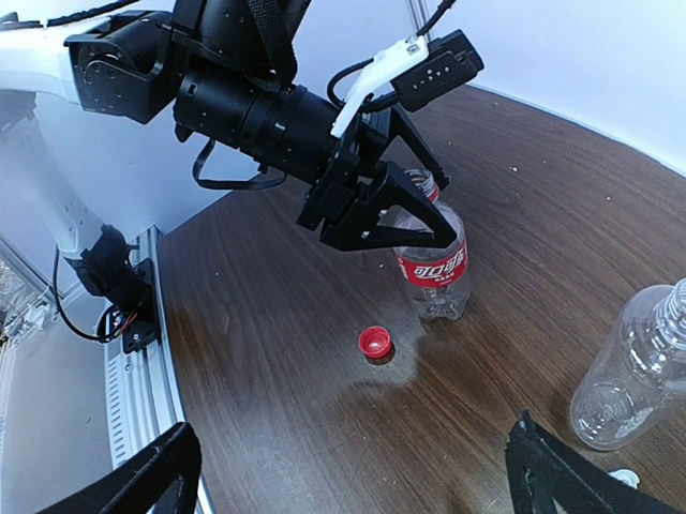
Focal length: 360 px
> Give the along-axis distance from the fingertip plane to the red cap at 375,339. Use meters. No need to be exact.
0.22 meters
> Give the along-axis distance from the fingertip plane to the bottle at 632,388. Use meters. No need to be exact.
0.04 meters
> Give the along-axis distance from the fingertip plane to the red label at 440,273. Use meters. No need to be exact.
0.19 meters
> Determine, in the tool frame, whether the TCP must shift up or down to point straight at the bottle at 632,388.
down
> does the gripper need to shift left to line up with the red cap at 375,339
no
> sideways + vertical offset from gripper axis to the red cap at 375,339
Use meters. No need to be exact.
right 0.02 meters / down 0.13 meters
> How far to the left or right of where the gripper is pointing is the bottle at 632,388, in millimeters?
right 151 millimeters
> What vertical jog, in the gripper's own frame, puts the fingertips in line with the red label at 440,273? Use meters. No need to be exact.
down 0.04 meters
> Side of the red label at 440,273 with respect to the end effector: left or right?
right
